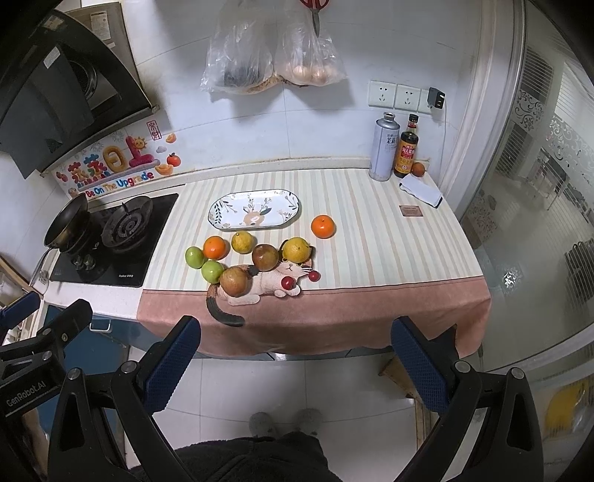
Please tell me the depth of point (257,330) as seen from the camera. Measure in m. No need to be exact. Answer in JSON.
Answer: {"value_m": 0.50}
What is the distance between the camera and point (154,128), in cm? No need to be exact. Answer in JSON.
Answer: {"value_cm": 62}
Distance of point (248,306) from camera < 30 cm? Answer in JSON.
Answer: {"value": false}
